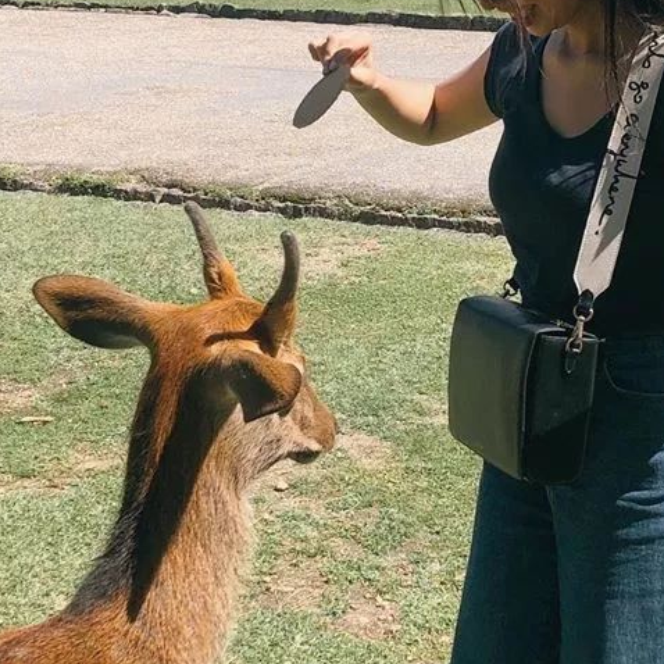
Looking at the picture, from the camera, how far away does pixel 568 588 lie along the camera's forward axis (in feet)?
8.39

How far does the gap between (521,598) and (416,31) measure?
1375 cm

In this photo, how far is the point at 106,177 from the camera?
881cm

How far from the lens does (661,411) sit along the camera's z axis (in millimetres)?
2507

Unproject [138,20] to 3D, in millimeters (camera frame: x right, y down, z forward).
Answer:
(-2219, -3568, 17579)

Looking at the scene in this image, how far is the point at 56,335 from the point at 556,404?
13.2 feet

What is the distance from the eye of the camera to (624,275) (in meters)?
2.51

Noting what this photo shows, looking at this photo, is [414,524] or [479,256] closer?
[414,524]

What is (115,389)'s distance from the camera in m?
5.53

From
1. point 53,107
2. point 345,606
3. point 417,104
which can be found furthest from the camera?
point 53,107

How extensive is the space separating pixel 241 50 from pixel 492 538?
12417 mm

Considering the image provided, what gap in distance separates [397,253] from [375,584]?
3.31 meters

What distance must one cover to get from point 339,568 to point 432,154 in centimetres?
534

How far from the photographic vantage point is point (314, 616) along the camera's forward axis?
402 cm

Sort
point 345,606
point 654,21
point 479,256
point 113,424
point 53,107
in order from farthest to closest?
point 53,107
point 479,256
point 113,424
point 345,606
point 654,21

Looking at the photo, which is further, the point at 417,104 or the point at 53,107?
the point at 53,107

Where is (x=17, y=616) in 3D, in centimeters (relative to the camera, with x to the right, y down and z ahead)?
(-80, 72, 401)

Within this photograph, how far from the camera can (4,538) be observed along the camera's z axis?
4.42m

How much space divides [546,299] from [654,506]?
0.38 m

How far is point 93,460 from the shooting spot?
4.94 metres

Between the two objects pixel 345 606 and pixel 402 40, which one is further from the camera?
pixel 402 40

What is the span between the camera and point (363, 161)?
9.22 m

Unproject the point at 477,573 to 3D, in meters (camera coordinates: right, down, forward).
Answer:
(0.25, 0.41, 2.76)
